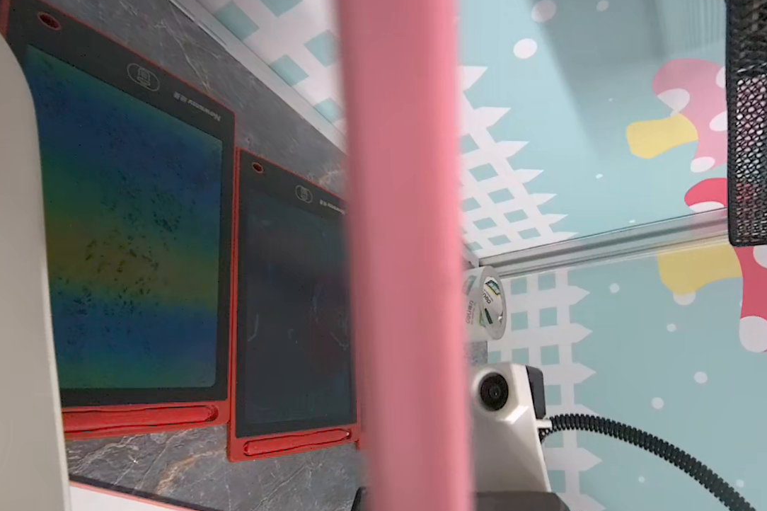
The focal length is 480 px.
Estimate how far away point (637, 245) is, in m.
0.72
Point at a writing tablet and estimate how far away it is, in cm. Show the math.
Location: (292, 342)
Endpoints: (292, 173), (292, 452)
Apparent size = 452 - 173 = 279 px
Actual size: about 23.2 cm
Distance from the camera = focal length * actual size / apparent size = 480 * 23.2 / 279 = 39.9 cm
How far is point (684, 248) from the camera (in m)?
0.71
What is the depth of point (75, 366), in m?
0.26
